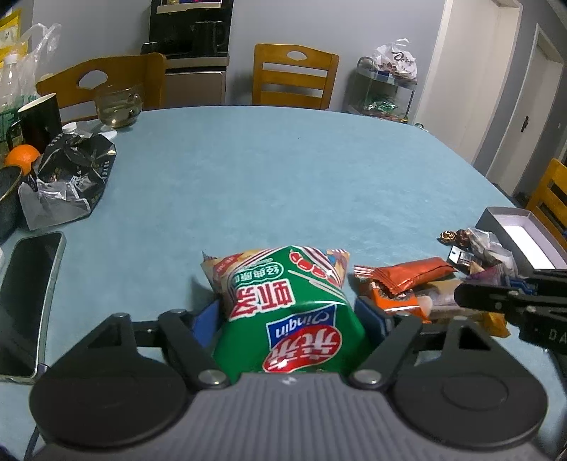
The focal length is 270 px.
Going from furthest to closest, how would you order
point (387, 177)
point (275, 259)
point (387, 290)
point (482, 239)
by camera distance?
point (387, 177) → point (482, 239) → point (387, 290) → point (275, 259)

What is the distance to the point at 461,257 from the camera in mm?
268

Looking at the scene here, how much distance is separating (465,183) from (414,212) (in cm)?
25.0

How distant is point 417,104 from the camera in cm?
157.9

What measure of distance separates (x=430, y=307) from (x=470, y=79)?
2.291 m

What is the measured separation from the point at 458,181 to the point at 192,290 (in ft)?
1.714

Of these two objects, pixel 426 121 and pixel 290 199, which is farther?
pixel 426 121

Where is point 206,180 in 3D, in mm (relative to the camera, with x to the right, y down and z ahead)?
(-103, -71, 319)

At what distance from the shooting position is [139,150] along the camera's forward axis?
1.197 ft

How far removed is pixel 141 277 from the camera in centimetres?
20.1

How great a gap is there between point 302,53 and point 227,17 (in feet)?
1.482

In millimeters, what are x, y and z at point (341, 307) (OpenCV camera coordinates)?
(25, 33, 118)

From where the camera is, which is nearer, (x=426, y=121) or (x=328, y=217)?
(x=328, y=217)

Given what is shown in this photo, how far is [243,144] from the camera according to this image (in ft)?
1.348

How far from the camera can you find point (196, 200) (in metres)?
0.287

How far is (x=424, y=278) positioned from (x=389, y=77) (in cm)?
139.1

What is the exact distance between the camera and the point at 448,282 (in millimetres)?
210

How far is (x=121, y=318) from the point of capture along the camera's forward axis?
8.6cm

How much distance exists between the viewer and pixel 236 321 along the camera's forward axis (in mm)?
109

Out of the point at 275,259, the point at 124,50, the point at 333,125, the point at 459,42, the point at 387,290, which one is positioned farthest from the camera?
the point at 459,42

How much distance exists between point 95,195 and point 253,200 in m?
0.194

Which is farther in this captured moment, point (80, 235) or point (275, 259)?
point (80, 235)

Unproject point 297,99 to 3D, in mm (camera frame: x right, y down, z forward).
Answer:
(49, -722, 1259)
